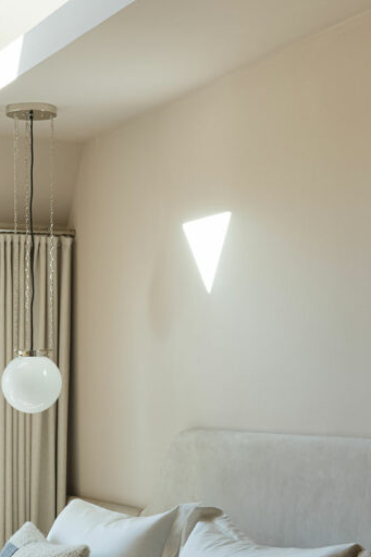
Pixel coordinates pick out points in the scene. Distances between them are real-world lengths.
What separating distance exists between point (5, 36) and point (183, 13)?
4.78 ft

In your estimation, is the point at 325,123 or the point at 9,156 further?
the point at 9,156

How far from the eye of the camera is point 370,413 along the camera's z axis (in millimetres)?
3060

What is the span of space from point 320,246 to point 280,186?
30 centimetres

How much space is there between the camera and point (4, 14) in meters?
4.38

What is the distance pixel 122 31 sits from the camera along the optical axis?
3.33 meters

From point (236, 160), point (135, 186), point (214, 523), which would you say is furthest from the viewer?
point (135, 186)

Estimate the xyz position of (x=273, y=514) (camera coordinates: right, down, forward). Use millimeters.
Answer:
(259, 692, 3329)

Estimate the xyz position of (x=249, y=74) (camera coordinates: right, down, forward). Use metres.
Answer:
(0.21, -0.64, 3.74)

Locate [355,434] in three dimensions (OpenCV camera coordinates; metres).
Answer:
(0.47, 0.43, 3.12)

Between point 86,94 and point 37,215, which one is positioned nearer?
point 86,94

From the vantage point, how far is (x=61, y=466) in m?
4.97

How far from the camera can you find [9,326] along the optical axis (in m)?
5.02

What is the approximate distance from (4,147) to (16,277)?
1.83 feet

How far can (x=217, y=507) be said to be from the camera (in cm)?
351

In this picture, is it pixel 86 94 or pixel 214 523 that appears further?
pixel 86 94

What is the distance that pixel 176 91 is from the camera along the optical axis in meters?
4.08

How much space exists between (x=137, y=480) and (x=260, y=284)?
1.18m

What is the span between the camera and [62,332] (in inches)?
198

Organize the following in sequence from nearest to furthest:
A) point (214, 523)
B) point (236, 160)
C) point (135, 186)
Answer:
point (214, 523)
point (236, 160)
point (135, 186)

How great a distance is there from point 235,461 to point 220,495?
0.47 ft

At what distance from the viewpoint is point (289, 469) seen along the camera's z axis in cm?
328

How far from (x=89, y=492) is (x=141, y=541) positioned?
1582 mm
